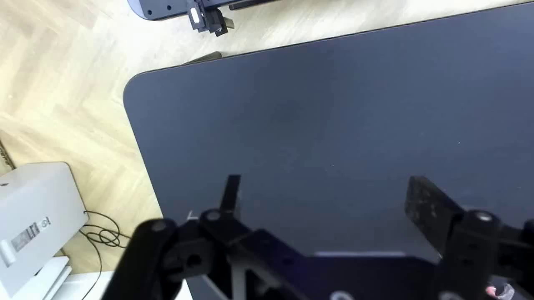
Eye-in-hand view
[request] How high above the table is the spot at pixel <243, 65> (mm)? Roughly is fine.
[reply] 0 mm
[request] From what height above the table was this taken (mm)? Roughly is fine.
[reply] 526 mm
